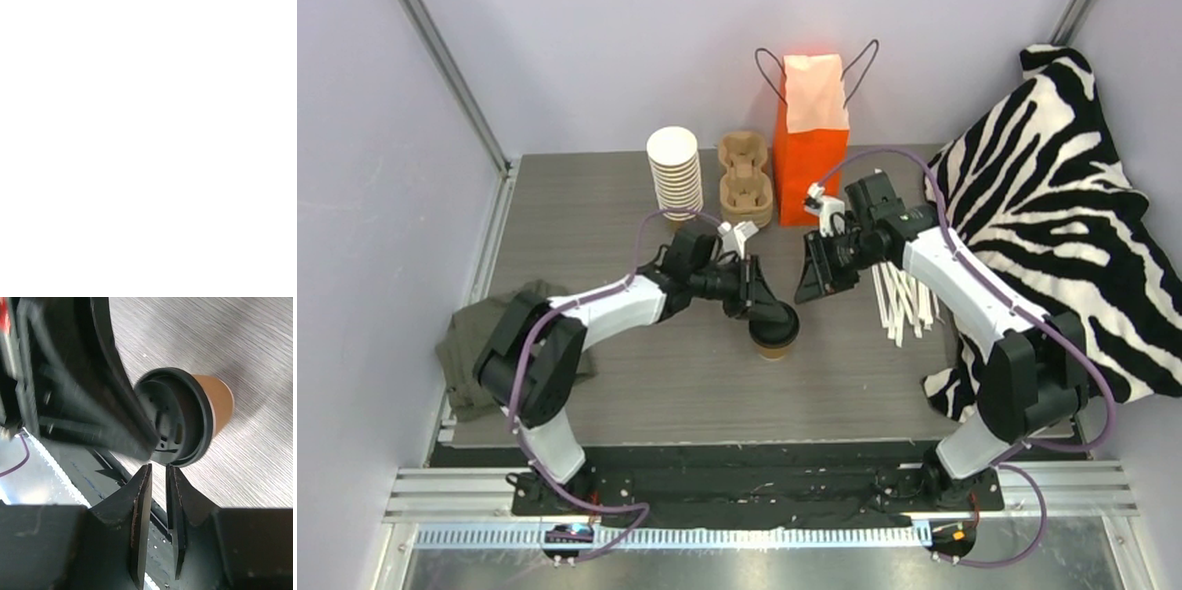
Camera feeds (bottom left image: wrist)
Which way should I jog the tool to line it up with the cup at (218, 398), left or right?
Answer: right
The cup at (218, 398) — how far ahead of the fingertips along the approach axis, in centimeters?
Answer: around 9 centimetres
